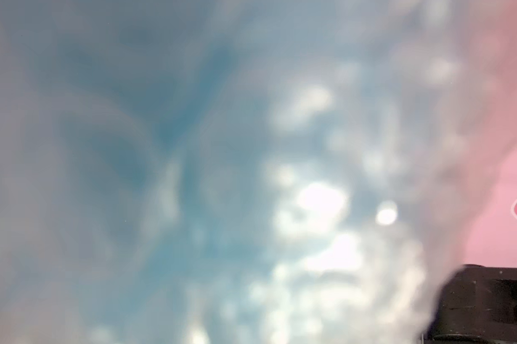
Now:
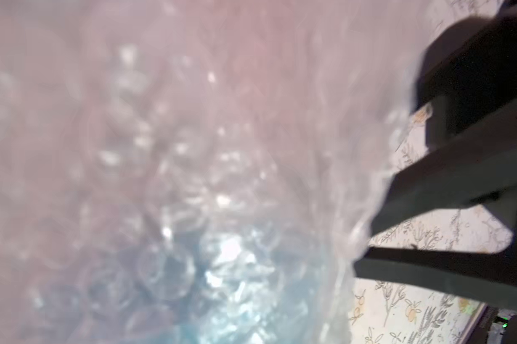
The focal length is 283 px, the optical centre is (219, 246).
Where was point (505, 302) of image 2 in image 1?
moved
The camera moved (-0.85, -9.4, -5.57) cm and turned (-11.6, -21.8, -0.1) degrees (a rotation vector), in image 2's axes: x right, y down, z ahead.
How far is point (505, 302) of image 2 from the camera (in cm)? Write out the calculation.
In image 1: it moved, so can't triangulate
Estimated depth ≈ 8.8 cm
